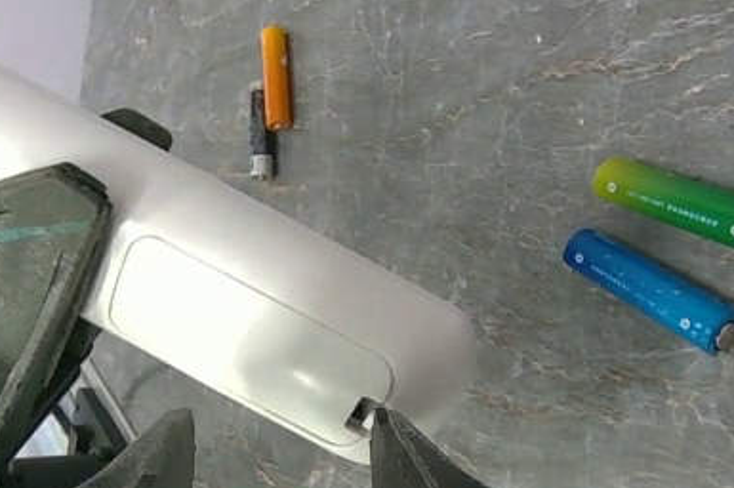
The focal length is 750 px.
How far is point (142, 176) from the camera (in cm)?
14.9
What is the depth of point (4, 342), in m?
0.164
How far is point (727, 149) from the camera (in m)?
0.156
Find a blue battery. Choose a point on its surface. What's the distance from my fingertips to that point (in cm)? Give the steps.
Where the fingertips would meet: pixel (278, 426), depth ≈ 14.9 cm
Blue battery: pixel (639, 281), depth ≈ 16.3 cm
Forward = object depth - fingertip depth = 16.3 - 14.9 = 1.4 cm
Right of the fingertips ≈ 7.9 cm
Down from the fingertips ≈ -3.0 cm
Straight-line distance = sqrt(forward^2 + right^2 + down^2) = sqrt(1.4^2 + 7.9^2 + (-3.0)^2) = 8.6 cm
